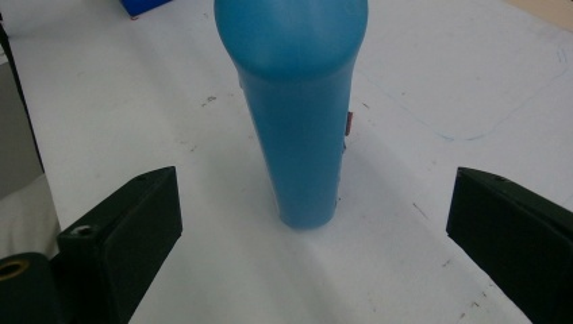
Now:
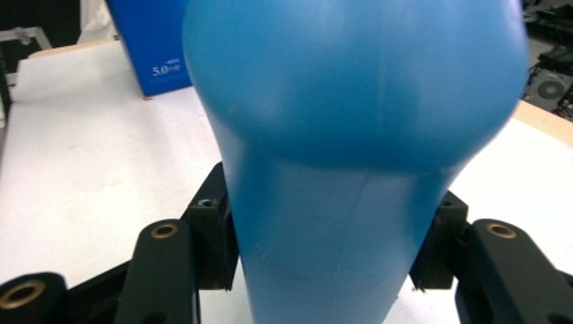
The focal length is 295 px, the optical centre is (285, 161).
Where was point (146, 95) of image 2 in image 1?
[132, 14]
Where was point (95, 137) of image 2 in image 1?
[96, 62]
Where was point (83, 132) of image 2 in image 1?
[84, 59]
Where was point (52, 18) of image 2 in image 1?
out of view
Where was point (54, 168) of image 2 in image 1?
[71, 94]
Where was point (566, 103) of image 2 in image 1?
out of view
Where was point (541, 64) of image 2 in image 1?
out of view
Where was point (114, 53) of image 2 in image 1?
out of view
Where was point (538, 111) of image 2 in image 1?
out of view
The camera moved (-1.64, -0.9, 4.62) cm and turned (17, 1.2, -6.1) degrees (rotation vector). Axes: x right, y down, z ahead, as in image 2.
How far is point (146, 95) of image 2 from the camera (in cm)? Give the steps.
Same point in image 1: (132, 14)
Lens distortion: small
With the camera's turn undone = (132, 14) rotated by (-17, -1.2, 6.1) degrees = (151, 97)
Disparity in x = 151 - 146 = 5 px, too small to triangulate
Estimated depth: about 36.5 cm
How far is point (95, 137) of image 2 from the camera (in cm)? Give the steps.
Same point in image 1: (96, 62)
Lens distortion: small
With the camera's turn undone = (96, 62) rotated by (-17, -1.2, 6.1) degrees = (106, 134)
Disparity in x = 106 - 95 = 11 px
Pixels from centre = 106 - 285 = -179 px
Depth = (focal length * move right - pixels from centre * move ahead) / disparity = (295 * (-1.64) - (-179) * 4.62) / 11 = (-483.8 - (-826.98)) / 11 = 343.18 / 11 = 31.2 cm
